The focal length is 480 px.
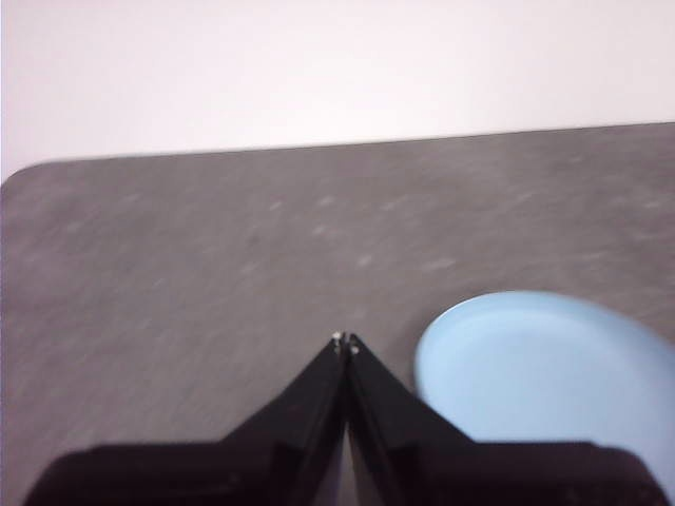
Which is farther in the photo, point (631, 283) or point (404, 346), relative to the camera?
point (631, 283)

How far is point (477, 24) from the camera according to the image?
0.703m

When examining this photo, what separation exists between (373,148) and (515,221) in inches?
10.86

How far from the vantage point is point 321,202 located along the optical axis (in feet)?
1.986

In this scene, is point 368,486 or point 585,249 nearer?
point 368,486

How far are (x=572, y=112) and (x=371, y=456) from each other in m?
0.854

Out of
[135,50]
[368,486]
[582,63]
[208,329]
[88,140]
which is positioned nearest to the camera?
[368,486]

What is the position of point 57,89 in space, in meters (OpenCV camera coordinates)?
(-0.396, -0.227, 0.661)

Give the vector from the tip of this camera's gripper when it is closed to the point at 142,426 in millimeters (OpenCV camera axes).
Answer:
(-141, 93, 202)

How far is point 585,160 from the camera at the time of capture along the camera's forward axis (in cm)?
70.7

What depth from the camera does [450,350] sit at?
1.255 feet

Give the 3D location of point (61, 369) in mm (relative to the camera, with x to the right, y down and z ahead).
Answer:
(-222, 91, 377)

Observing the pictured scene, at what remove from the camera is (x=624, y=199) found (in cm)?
61.1

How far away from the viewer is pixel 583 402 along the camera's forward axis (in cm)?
34.7

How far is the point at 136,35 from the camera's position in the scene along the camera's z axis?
64.2 cm

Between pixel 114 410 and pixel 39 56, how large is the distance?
1.740ft

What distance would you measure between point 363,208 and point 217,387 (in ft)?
0.999

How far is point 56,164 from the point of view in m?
0.702

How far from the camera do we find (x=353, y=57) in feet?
2.302

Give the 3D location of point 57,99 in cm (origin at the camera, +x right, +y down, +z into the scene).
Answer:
(-40.0, -21.5, 66.8)

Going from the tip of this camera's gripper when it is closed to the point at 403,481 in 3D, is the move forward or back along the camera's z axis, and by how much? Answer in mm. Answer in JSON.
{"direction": "back", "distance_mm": 68}

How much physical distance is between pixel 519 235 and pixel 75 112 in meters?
0.621

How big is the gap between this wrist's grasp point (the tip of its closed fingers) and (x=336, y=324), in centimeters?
29.1

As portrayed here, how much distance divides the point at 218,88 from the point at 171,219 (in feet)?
0.778

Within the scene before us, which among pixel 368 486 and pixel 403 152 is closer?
pixel 368 486

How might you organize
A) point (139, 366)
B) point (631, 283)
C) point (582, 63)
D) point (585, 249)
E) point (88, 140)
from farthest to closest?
point (582, 63) > point (88, 140) > point (585, 249) > point (631, 283) > point (139, 366)

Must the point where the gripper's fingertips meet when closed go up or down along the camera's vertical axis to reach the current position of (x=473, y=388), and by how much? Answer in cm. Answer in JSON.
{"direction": "down", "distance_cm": 7.3}
